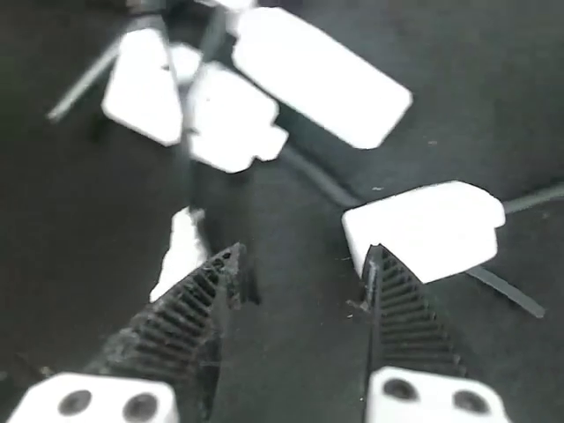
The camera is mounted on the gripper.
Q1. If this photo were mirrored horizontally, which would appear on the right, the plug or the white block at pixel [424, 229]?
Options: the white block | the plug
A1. the plug

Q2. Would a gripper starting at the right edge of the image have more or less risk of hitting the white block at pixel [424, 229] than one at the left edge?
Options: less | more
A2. more

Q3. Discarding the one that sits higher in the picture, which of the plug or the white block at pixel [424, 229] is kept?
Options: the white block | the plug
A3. the white block

